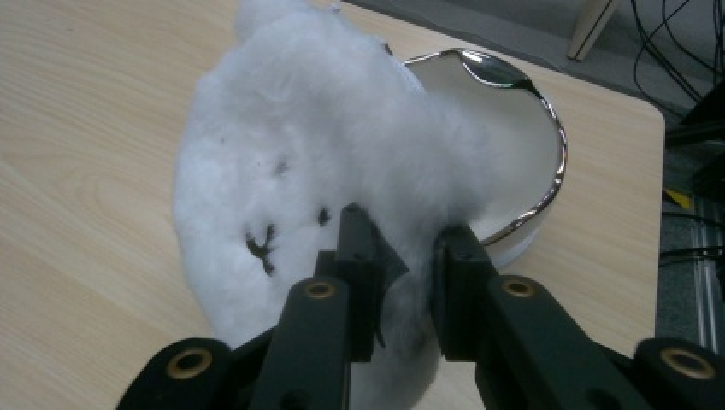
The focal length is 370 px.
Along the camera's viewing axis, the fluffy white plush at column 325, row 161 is 11.2 centimetres out.
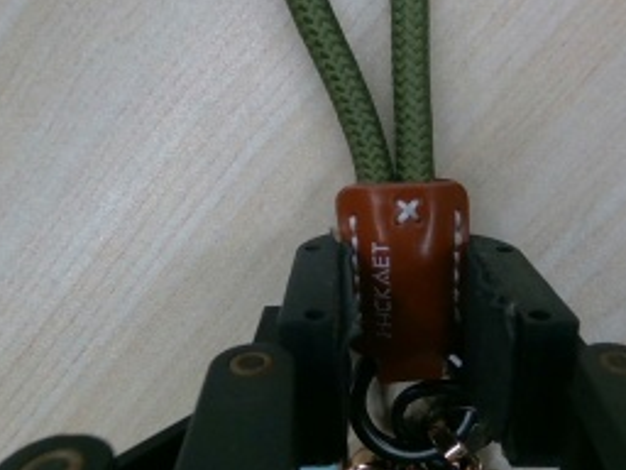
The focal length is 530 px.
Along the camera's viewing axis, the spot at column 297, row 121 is 10.9 centimetres out.
